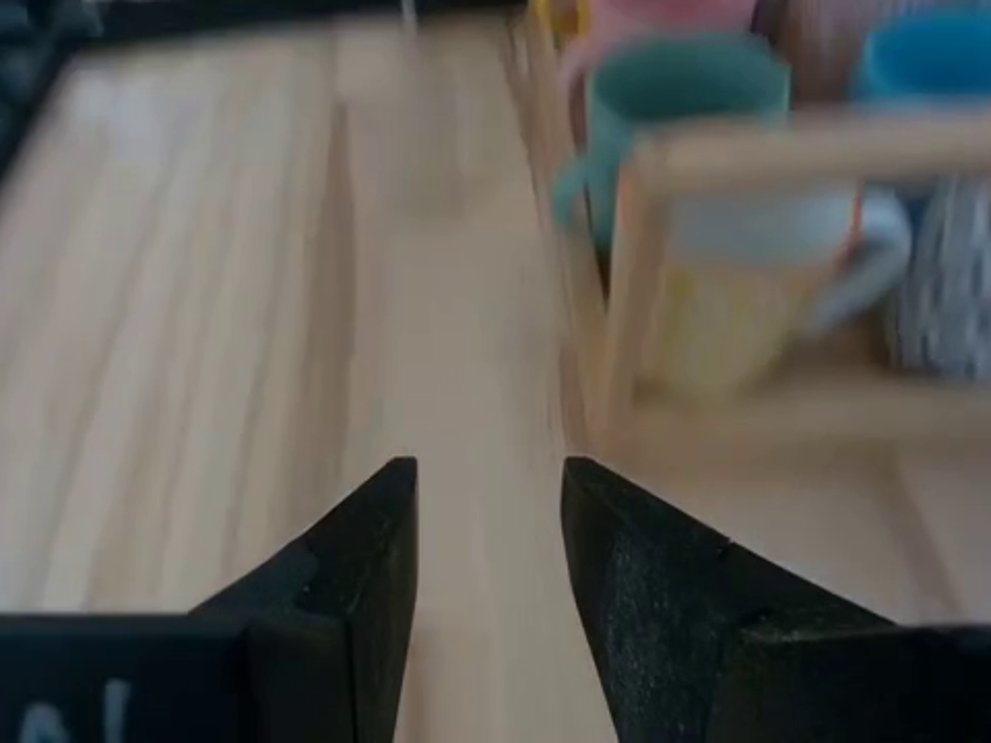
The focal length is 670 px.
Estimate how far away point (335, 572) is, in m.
0.07
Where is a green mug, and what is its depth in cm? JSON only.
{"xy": [676, 79], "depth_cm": 34.6}
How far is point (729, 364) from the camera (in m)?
0.27
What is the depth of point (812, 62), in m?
0.36
